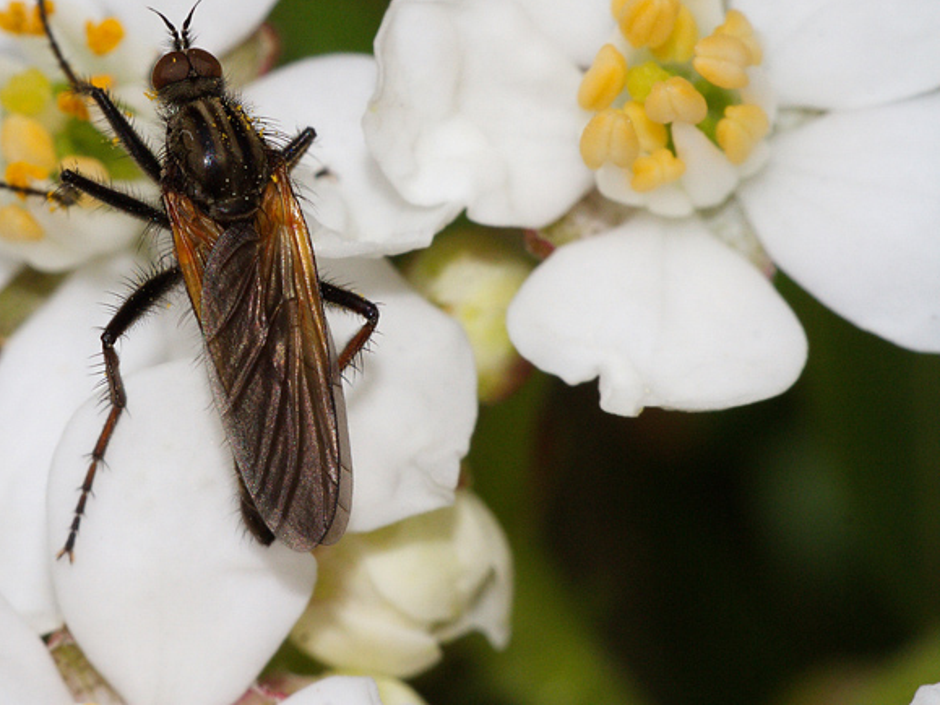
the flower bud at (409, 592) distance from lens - 81 mm
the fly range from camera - 83 mm
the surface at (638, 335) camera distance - 80 mm
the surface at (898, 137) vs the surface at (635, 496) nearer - the surface at (898, 137)
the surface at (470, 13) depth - 81 mm
